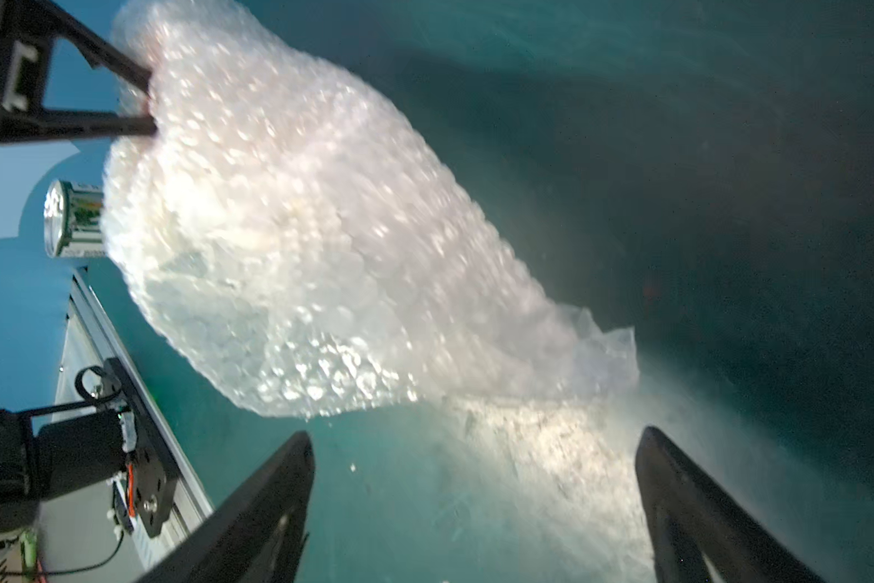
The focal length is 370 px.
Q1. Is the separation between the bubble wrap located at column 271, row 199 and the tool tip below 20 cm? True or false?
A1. True.

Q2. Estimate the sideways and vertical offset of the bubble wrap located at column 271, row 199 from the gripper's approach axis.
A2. Left 6.9 cm; up 4.5 cm.

